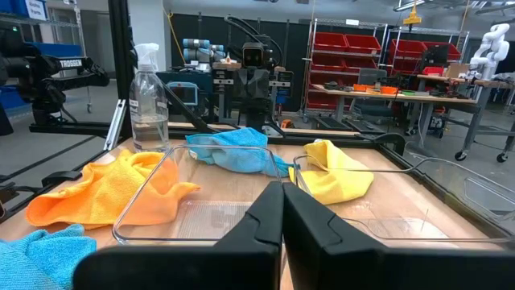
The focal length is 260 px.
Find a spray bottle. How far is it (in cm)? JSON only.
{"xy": [148, 96], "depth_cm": 58.4}
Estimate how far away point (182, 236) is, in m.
0.357
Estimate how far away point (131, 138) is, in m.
0.725
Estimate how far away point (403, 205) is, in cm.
47.1
